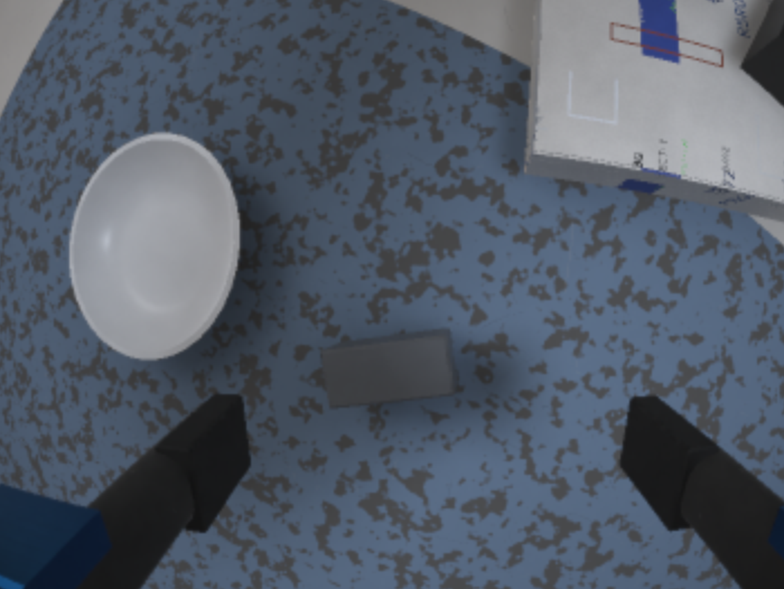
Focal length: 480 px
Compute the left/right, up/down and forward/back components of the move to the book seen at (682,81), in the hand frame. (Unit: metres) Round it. right 0.10 m, up 0.11 m and forward 0.07 m
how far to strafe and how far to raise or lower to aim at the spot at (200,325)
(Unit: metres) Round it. left 0.10 m and up 0.01 m
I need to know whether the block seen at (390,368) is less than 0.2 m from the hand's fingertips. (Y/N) Y
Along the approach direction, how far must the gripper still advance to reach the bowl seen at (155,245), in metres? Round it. about 0.11 m
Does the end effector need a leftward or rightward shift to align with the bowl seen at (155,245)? left
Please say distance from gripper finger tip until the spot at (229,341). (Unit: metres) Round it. about 0.14 m
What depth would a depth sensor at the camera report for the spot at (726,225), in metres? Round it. about 0.19 m
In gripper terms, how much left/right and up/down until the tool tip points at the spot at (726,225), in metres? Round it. right 0.13 m and up 0.05 m
